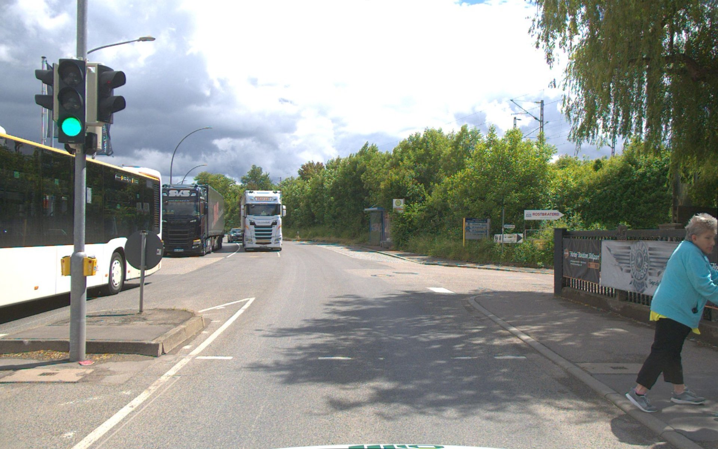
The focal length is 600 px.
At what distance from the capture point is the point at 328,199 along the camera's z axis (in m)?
70.9

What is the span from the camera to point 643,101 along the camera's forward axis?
15.5 m

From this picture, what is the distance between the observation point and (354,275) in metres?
20.3

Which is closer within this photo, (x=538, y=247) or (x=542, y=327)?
(x=542, y=327)

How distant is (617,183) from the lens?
31975 millimetres

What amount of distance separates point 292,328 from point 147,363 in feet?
9.65

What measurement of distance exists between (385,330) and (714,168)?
13.5 metres

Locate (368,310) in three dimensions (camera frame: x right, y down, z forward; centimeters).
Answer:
(6, 158, 1123)

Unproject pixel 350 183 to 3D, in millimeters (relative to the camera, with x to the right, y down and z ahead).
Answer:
(-1350, -3412, 58557)

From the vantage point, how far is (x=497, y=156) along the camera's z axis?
31085mm

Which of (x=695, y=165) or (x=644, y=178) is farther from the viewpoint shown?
(x=644, y=178)

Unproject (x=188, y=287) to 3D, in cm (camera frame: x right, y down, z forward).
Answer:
(-461, 166, 1575)

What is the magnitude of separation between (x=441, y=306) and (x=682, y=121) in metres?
9.82

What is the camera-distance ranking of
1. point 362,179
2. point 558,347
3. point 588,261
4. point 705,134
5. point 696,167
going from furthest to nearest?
point 362,179, point 696,167, point 705,134, point 588,261, point 558,347

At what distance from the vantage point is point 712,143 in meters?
14.9

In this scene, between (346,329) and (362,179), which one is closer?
(346,329)

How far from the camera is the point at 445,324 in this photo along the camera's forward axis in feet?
30.7

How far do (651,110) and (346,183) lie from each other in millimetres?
45824

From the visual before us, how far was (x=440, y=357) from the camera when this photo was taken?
721 centimetres

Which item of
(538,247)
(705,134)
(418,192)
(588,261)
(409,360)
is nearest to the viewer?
(409,360)

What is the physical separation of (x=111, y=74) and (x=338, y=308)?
6.17 metres

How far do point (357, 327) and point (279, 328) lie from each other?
3.92 feet

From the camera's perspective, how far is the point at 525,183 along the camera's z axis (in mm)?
32859
